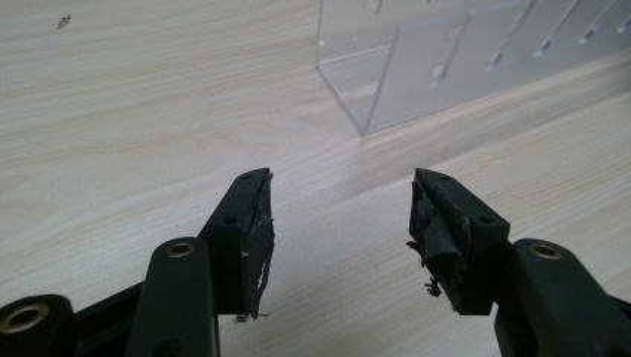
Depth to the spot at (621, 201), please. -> 178mm.
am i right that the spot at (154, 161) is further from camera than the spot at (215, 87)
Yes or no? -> No.
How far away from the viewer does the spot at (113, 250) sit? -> 142mm.
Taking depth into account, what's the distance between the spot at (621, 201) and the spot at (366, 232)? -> 147mm.
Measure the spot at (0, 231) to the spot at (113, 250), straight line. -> 51mm.
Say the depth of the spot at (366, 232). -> 156mm.
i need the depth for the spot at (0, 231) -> 142mm.
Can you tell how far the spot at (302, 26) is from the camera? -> 237mm.
